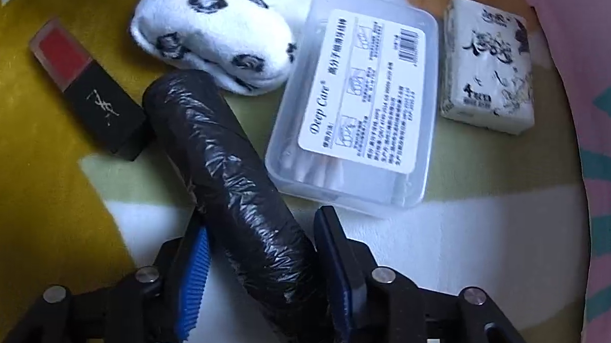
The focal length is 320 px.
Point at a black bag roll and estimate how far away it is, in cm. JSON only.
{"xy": [268, 249], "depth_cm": 9.3}
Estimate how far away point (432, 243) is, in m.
0.113
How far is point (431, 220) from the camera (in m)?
0.116
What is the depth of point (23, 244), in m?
0.102
